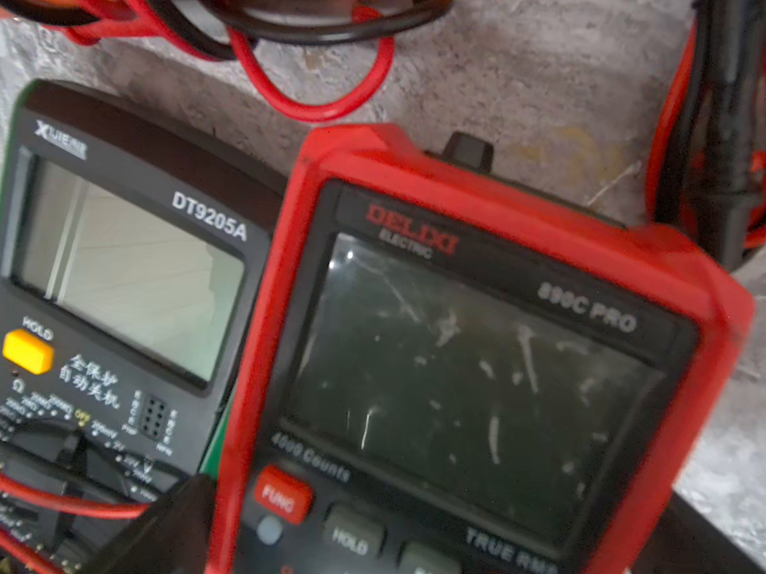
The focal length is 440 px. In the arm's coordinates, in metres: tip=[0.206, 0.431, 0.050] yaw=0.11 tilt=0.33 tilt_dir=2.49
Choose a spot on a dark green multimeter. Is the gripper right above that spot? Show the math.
Dark green multimeter: pixel (116, 287)
Where the gripper would land: (425, 502)
Error right in the picture ~ -0.084 m
Error up in the picture ~ 0.036 m
Picture right, in the arm's axes = (cos(yaw), sin(yaw)) = (cos(0.11), sin(0.11)) = (0.994, 0.110)
Picture up, in the arm's axes = (-sin(yaw), cos(yaw)) = (-0.110, 0.994)
Move = error right * picture right + error up * picture up = -0.084 * (0.994, 0.110) + 0.036 * (-0.110, 0.994) = (-0.087, 0.027) m
New position = tip + move = (0.206, 0.431) + (-0.087, 0.027) = (0.119, 0.458) m
Length of the move = sqrt((-0.087)**2 + 0.027**2) = 0.091 m
Lined up (within 0.02 m)? 0.091 >= 0.02, so no
